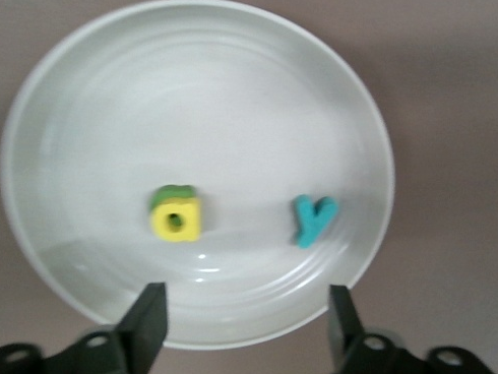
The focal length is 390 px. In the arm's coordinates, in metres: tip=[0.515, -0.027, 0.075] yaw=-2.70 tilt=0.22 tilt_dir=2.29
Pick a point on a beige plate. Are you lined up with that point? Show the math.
Beige plate: pixel (70, 97)
Going straight down, the gripper lands at: (248, 219)
Error right in the image ≈ -0.085 m
Error up in the image ≈ 0.078 m
Image right, in the arm's axes = (cos(yaw), sin(yaw)) = (cos(-2.70), sin(-2.70)) = (-0.904, -0.427)
Image up, in the arm's axes = (-sin(yaw), cos(yaw)) = (0.427, -0.904)
Move = error right * image right + error up * image up = -0.085 * (-0.904, -0.427) + 0.078 * (0.427, -0.904) = (0.110, -0.034) m
Target = tip + move = (0.515, -0.027) + (0.110, -0.034) = (0.625, -0.061) m
Distance to move = sqrt(0.110^2 + (-0.034)^2) = 0.115 m
Lined up (within 0.02 m)? 0.115 >= 0.02, so no
